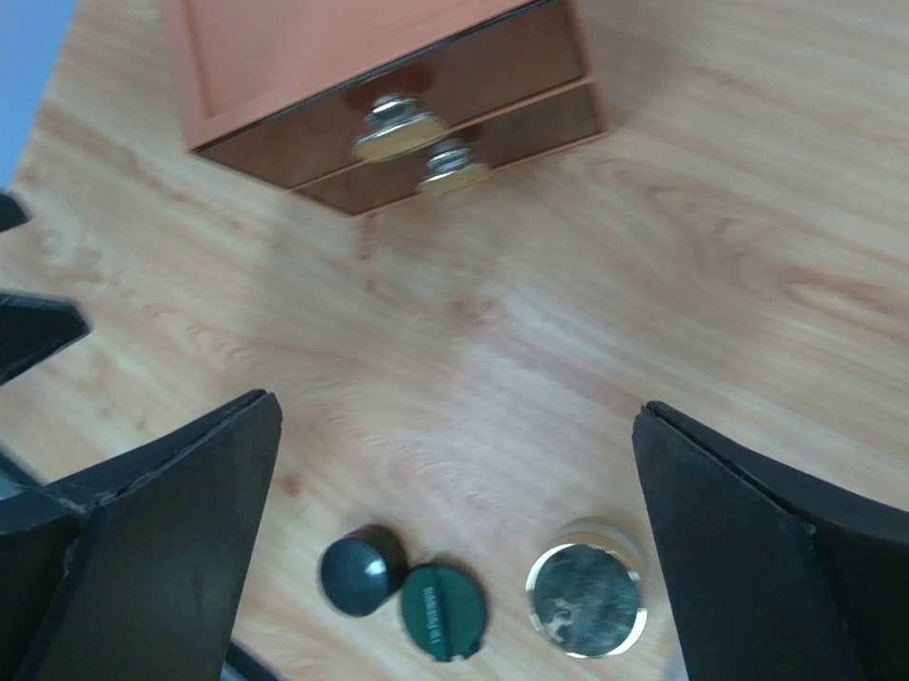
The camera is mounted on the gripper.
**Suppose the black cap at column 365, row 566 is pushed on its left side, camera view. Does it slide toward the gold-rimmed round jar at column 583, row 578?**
yes

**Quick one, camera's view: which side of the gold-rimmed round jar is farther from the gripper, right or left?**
right

